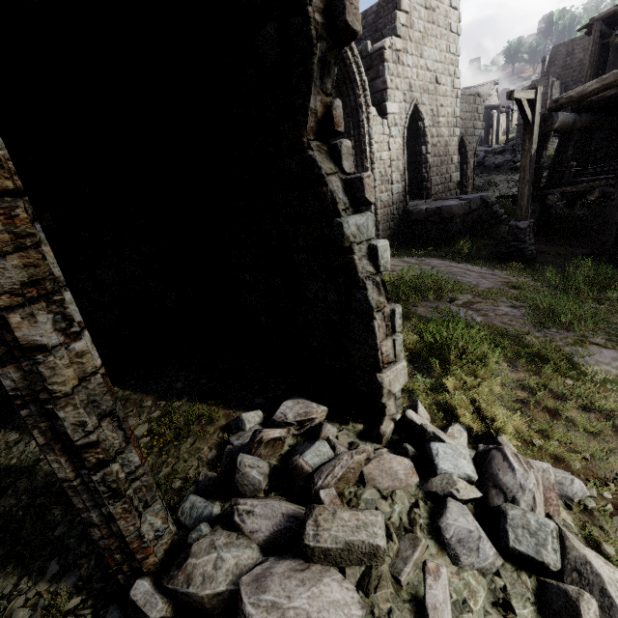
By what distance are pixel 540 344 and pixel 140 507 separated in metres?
6.53

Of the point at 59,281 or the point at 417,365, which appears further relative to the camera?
the point at 417,365

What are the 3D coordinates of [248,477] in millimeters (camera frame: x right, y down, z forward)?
(-654, 1827, 3350)

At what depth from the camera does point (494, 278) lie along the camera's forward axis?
853 centimetres

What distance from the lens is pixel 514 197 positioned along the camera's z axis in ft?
34.5

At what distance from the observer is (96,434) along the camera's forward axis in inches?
92.0

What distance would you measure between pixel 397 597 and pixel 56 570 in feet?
11.5

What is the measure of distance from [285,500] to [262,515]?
0.27 m

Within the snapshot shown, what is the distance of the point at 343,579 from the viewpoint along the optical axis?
7.79ft

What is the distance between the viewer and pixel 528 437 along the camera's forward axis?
3932mm

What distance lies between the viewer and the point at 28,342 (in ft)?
6.45

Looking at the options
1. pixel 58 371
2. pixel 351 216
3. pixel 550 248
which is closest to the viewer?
pixel 58 371

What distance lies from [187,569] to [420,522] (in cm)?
199

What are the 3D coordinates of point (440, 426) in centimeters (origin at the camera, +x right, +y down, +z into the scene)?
(184, 164, 431)

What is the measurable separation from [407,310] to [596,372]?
137 inches

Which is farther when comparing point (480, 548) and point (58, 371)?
point (480, 548)

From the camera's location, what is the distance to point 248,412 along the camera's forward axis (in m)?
4.61

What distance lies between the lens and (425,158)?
14062 mm

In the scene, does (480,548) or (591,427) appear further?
(591,427)

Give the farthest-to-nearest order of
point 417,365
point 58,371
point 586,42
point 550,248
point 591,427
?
point 586,42 > point 550,248 > point 417,365 > point 591,427 > point 58,371

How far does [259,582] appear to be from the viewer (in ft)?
7.59

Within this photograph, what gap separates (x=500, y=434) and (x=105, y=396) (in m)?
4.53

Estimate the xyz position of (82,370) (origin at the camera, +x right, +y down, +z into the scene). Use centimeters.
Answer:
(-166, 45, 227)
